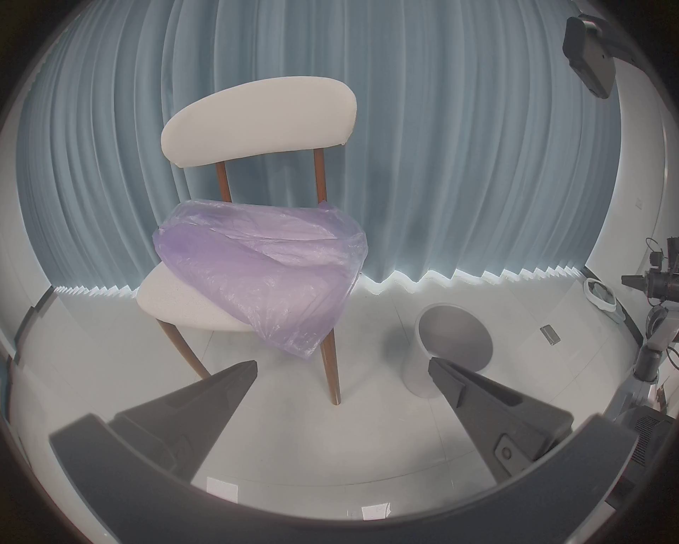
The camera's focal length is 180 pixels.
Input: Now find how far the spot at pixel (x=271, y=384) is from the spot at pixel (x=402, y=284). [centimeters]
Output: ~75.3cm.
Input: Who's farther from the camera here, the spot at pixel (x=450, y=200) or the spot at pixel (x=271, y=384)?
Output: The spot at pixel (x=450, y=200).
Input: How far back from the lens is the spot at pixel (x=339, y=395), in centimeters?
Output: ~45.2cm.
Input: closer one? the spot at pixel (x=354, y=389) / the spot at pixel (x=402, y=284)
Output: The spot at pixel (x=354, y=389).
